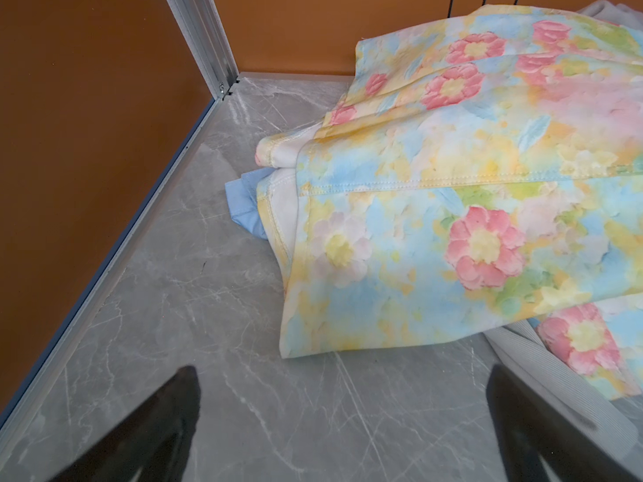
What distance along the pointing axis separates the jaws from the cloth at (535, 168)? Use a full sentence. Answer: Looking down the gripper's axis, the fingertips are behind the cloth at (535, 168) by 0.108 meters.
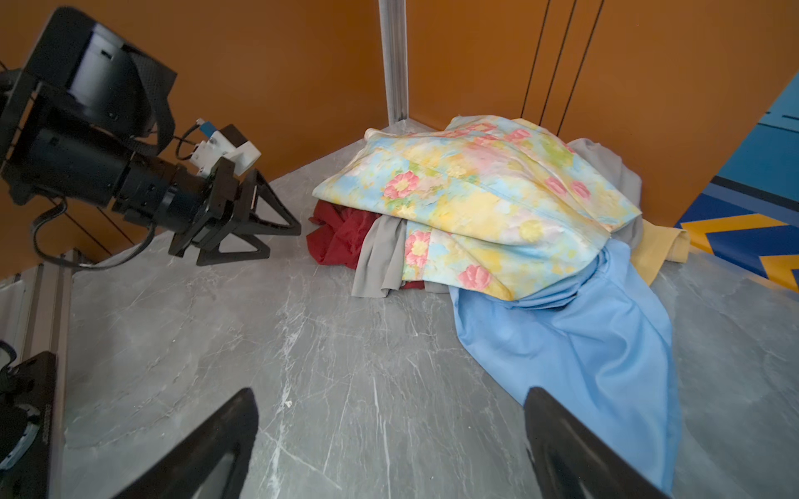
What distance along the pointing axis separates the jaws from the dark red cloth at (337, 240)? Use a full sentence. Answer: Looking down the gripper's axis, the fingertips are behind the dark red cloth at (337, 240) by 0.299 meters.
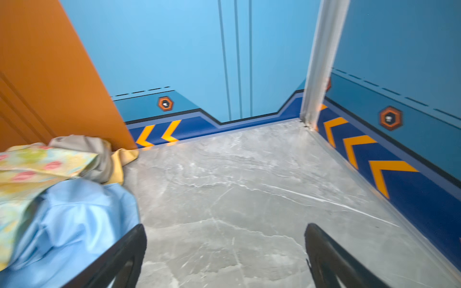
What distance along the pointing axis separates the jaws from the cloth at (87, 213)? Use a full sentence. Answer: Looking down the gripper's axis, the fingertips are behind the cloth at (87, 213) by 0.135 meters.
